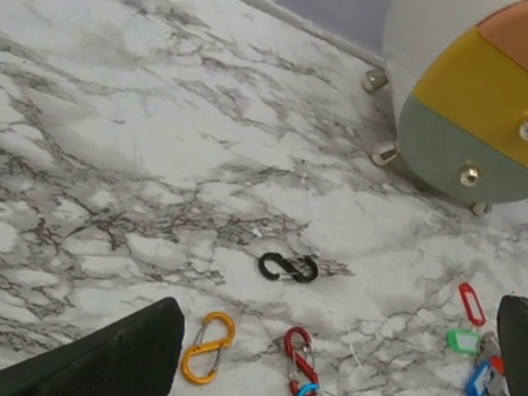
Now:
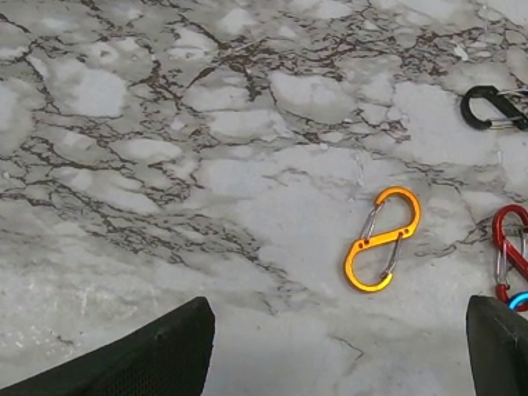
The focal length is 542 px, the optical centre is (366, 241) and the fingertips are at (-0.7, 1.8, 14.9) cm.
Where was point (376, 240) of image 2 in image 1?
[205, 347]
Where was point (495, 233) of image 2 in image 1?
[286, 346]
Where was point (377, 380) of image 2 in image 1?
out of view
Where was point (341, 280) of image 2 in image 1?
[179, 376]
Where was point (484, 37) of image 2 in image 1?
[271, 224]
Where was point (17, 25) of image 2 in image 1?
out of view
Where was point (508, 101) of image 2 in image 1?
[289, 263]
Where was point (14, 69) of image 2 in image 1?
out of view
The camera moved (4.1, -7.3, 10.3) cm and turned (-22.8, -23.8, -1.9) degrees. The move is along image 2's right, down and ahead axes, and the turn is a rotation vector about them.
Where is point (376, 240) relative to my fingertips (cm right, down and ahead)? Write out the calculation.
Match in image 1: (205, 347)
Lens distortion: small
With the camera's turn undone = (205, 347) rotated by (22.8, 23.8, 1.9) degrees = (438, 124)
Shift in y = 124 - 240 = -116 px
Pixels from centre = 124 - 241 = -117 px
Depth = (focal length * move down - pixels from centre * move ahead) / shift = (542 * (-7.3) - (-117) * 10.3) / (-116) = (-3956.6 - (-1205.1)) / (-116) = -2751.5 / (-116) = 23.7 cm
Right of the camera = (x - centre x) * depth / focal length = (376 - 366) * 23.7 / 542 = 0.4 cm
Down from the camera = (y - centre y) * depth / focal length = (240 - 241) * 23.7 / 542 = 0.0 cm
Offset = (right, down, depth) - fingertips = (0.4, 0.0, 23.7) - (-0.7, 1.8, 14.9) = (1.1, -1.8, 8.8) cm
Between the fingers? no
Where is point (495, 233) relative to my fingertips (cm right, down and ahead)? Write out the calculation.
Match in image 1: (286, 346)
Lens distortion: small
With the camera's turn undone = (286, 346) rotated by (22.8, 23.8, 1.9) degrees = (519, 125)
Shift in y = 125 - 233 = -108 px
Pixels from centre = 125 - 241 = -116 px
Depth = (focal length * move down - pixels from centre * move ahead) / shift = (542 * (-7.3) - (-116) * 10.3) / (-108) = (-3956.6 - (-1194.8)) / (-108) = -2761.8 / (-108) = 25.6 cm
Right of the camera = (x - centre x) * depth / focal length = (495 - 366) * 25.6 / 542 = 6.1 cm
Down from the camera = (y - centre y) * depth / focal length = (233 - 241) * 25.6 / 542 = -0.4 cm
Offset = (right, down, depth) - fingertips = (6.1, -0.4, 25.6) - (-0.7, 1.8, 14.9) = (6.8, -2.2, 10.7) cm
Between the fingers? no
